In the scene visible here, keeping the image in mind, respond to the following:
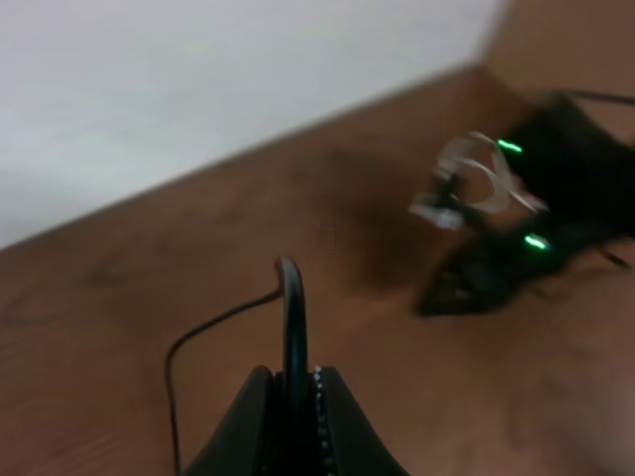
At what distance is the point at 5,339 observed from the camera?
19.13 inches

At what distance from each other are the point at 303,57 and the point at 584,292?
1.815 feet

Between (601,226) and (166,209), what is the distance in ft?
1.735

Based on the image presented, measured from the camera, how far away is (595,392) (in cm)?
57.5

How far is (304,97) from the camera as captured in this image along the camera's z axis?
0.716m

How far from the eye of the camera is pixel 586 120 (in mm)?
360

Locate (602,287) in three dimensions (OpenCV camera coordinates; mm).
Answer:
(436, 76, 676)

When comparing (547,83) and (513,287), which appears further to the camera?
(547,83)

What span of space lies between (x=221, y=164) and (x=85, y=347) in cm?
34.1

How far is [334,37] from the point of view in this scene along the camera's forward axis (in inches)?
25.87

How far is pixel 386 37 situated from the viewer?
0.737 meters

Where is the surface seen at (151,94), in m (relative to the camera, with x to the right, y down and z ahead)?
(-0.207, -0.179, 0.524)

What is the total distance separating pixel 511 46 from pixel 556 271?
712 millimetres

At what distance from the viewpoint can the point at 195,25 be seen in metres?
0.496

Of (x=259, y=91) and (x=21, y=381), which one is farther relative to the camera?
(x=259, y=91)

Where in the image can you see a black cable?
(293, 317)

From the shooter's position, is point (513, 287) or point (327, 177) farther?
point (327, 177)

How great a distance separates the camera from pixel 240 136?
0.686 meters
